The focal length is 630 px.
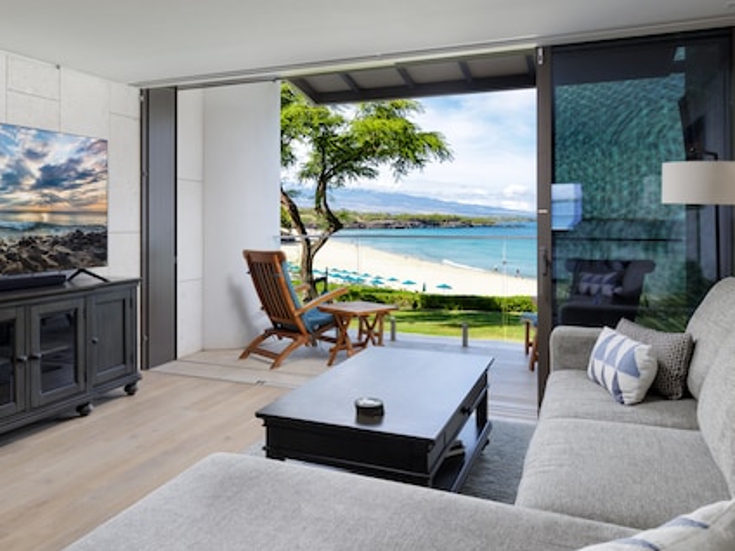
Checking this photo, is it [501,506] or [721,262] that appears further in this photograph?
[721,262]

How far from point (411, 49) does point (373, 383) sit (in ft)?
7.25

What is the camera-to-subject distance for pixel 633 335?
3.09 metres

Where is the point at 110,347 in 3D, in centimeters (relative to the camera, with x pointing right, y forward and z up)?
(-172, 409, -48)

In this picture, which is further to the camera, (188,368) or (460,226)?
(460,226)

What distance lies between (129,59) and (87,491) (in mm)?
2776

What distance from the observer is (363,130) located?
8.54 m

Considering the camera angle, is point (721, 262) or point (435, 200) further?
point (435, 200)

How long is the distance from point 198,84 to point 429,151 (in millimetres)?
5061

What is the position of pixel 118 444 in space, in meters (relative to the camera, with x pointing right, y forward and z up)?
(-1.35, 3.35, -0.92)

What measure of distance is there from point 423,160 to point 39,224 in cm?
644

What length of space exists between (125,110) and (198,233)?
4.34ft

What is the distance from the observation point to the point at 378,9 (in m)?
3.24

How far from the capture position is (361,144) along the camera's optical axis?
28.1 ft

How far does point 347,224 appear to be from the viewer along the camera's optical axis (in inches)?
381

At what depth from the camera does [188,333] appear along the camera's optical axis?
558cm

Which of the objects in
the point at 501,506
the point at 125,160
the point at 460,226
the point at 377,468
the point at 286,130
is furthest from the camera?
the point at 460,226

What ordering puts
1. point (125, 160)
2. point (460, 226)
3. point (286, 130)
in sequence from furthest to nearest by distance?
1. point (460, 226)
2. point (286, 130)
3. point (125, 160)

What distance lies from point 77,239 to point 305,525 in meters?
3.22

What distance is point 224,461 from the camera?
1.80 meters

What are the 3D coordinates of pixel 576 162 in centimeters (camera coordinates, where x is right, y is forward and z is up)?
(126, 392, 69)

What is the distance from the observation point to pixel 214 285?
228 inches

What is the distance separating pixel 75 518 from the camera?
98.7 inches
